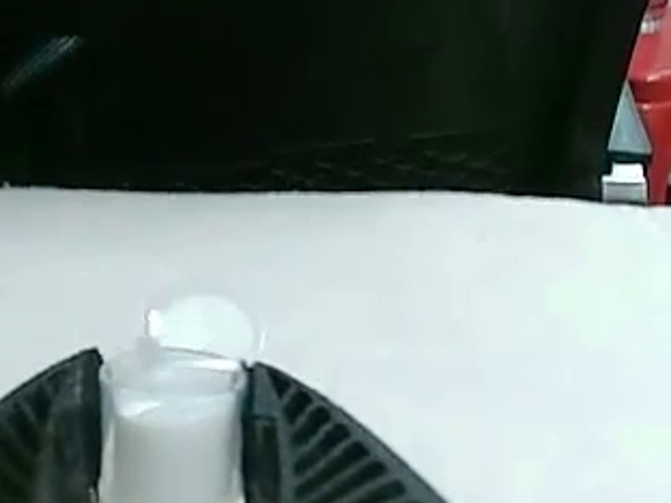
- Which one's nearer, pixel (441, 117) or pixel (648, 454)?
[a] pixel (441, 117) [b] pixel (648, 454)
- [b] pixel (648, 454)
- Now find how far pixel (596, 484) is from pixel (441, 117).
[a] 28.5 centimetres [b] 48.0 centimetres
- [a] 28.5 centimetres
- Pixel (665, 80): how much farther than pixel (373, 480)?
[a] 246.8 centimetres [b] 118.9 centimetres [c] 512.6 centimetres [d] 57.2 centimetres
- [b] 118.9 centimetres
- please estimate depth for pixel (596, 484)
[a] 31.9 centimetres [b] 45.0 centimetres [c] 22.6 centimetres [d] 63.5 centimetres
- [a] 31.9 centimetres
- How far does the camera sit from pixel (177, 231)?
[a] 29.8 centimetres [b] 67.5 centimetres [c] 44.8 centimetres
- [c] 44.8 centimetres
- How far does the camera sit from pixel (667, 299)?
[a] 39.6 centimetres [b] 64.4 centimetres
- [a] 39.6 centimetres
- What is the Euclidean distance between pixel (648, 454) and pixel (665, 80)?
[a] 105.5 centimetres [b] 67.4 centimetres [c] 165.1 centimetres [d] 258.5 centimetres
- [a] 105.5 centimetres
